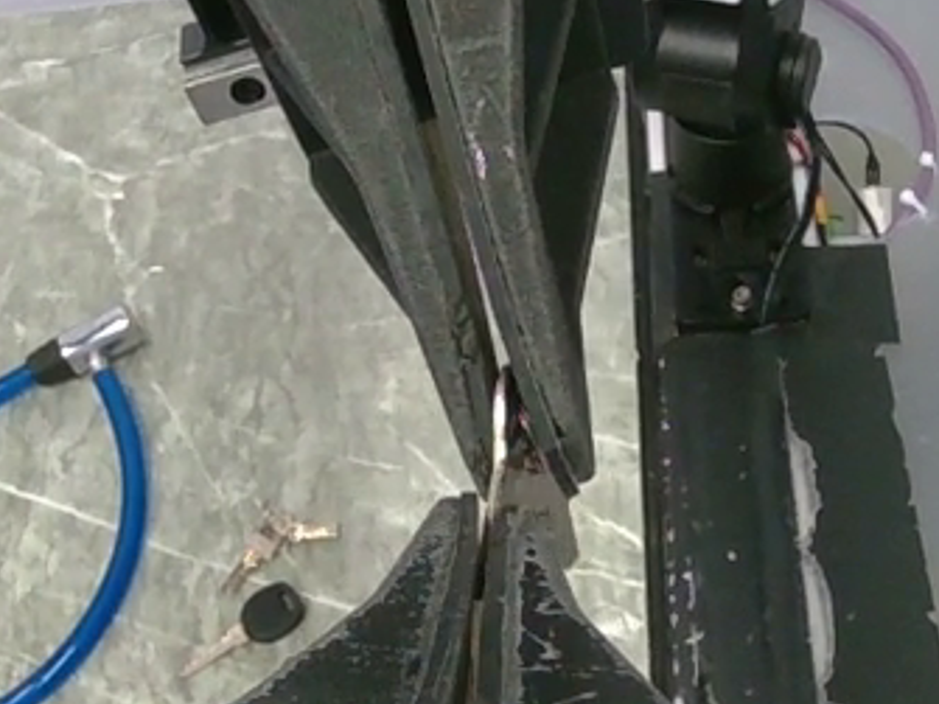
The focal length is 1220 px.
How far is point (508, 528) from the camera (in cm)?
13.0
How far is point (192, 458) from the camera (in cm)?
63.0
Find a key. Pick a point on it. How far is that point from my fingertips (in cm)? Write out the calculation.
Where the fingertips would meet: at (493, 531), depth ~ 14.9 cm
Key: at (278, 607), depth ~ 57.0 cm
Ahead = object depth - fingertip depth = 57.0 - 14.9 = 42.1 cm
Right of the fingertips ~ -11.8 cm
Down from the fingertips ~ 8.5 cm
Straight-line distance = sqrt(ahead**2 + right**2 + down**2) = sqrt(42.1**2 + (-11.8)**2 + 8.5**2) = 44.5 cm
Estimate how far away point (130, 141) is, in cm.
78.2
